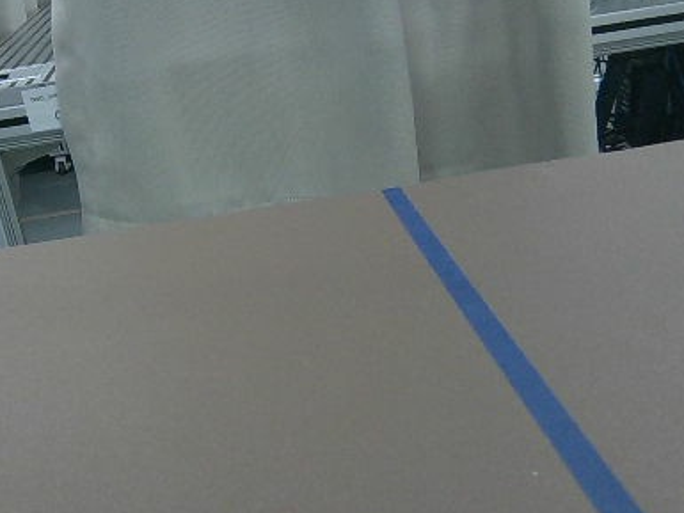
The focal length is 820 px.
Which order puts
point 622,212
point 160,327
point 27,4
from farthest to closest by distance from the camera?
point 27,4 > point 622,212 > point 160,327

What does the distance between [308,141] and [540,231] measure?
2.071 ft

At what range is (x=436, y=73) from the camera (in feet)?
3.219

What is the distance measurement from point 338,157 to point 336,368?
2.319 ft

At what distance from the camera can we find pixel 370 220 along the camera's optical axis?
1.323ft

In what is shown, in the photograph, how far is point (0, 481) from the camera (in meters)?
0.250

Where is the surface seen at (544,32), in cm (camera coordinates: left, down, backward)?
(-22.3, -24.8, -93.5)

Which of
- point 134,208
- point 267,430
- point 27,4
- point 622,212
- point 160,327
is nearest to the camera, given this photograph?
point 267,430

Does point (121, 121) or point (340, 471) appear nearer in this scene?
point (340, 471)

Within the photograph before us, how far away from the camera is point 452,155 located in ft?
3.387

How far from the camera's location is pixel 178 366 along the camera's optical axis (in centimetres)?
30.0

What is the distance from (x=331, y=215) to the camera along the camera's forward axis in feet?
1.361

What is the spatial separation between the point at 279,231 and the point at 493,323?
0.135 meters

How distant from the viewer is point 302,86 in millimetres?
949

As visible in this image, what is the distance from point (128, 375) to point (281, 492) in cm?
9.2

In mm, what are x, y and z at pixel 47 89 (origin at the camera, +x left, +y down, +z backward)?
(350, -199, -952)

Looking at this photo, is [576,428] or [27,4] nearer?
[576,428]

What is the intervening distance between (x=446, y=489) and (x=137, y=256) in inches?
8.67

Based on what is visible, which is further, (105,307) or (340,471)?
(105,307)

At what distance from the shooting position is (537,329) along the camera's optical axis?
30.1 centimetres

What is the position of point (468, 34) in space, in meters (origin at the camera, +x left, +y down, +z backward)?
(-0.146, -0.259, -0.975)

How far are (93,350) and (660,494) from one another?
0.205 meters

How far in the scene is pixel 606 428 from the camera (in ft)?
0.812
